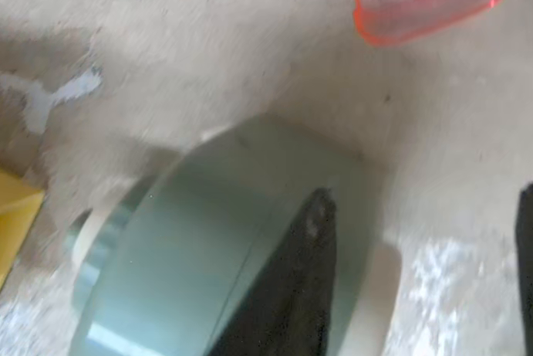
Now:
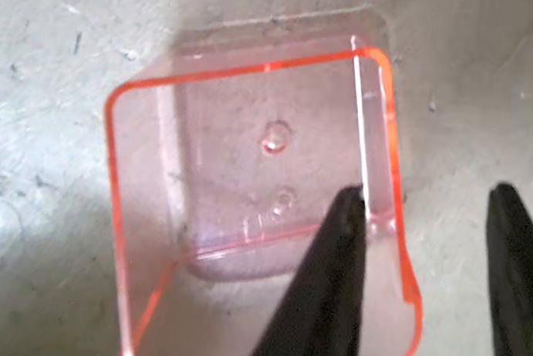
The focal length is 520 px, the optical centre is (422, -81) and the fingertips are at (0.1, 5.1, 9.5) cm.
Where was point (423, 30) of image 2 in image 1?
out of view
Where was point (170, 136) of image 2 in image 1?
out of view
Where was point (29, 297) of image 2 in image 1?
[299, 53]
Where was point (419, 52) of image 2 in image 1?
out of view
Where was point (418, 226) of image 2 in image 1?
out of view
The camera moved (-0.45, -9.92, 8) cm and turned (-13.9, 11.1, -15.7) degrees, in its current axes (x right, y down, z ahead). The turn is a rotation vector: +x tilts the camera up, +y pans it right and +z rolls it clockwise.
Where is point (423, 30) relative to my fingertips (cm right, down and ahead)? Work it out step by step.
Match in image 1: out of view, so can't triangulate
Estimated depth ≈ 13.2 cm
Right of the camera ≈ 0.0 cm
Down from the camera ≈ 2.6 cm
From the fingertips = (right, down, depth) − fingertips = (0.0, 2.6, 13.2) − (0.1, 5.1, 9.5) = (-0.1, -2.5, 3.7) cm
Between the fingers? no
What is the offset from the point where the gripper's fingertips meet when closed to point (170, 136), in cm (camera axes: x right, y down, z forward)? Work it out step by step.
Match in image 1: out of view, so can't triangulate
Estimated depth ≈ 12.0 cm
Right of the camera ≈ -5.8 cm
Down from the camera ≈ 4.7 cm
From the fingertips = (right, down, depth) − fingertips = (-5.8, 4.7, 12.0) − (0.1, 5.1, 9.5) = (-5.9, -0.4, 2.5) cm
Between the fingers? no
